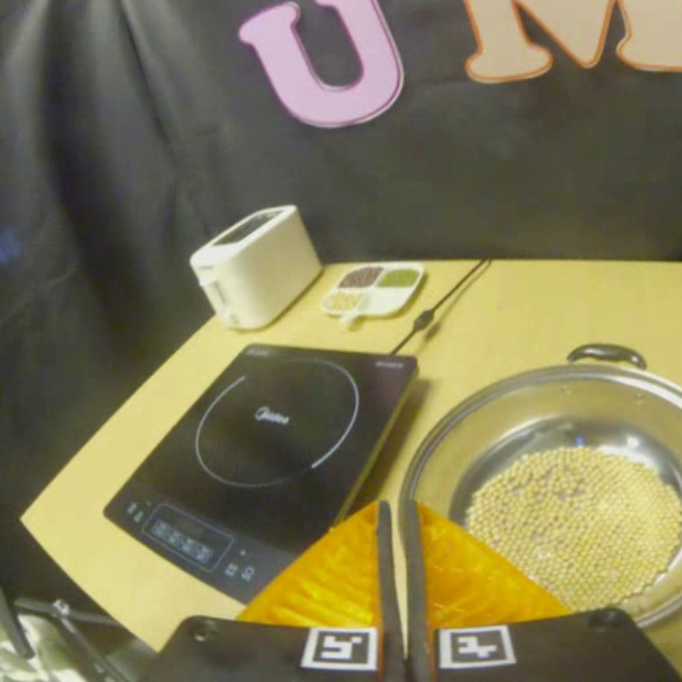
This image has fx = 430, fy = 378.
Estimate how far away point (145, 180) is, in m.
0.74
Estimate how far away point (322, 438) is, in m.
0.39
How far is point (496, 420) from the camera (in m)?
0.37
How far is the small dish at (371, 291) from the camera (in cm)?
72.5
